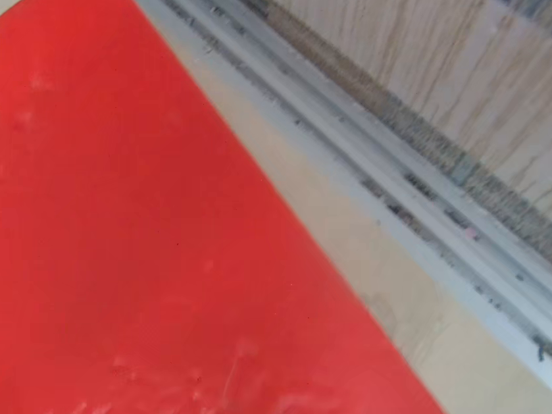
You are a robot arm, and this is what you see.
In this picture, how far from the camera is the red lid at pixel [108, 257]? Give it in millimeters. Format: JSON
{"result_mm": 212}
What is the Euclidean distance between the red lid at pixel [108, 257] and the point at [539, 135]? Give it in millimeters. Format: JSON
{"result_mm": 259}
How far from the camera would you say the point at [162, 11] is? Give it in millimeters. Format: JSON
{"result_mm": 433}
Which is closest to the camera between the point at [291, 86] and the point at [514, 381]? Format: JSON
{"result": "point at [514, 381]"}
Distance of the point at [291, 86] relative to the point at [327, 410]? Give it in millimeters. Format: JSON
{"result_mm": 297}
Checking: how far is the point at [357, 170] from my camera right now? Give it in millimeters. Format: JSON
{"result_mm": 383}
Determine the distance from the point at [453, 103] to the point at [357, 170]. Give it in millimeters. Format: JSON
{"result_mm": 72}
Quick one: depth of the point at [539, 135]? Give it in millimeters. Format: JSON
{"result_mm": 318}
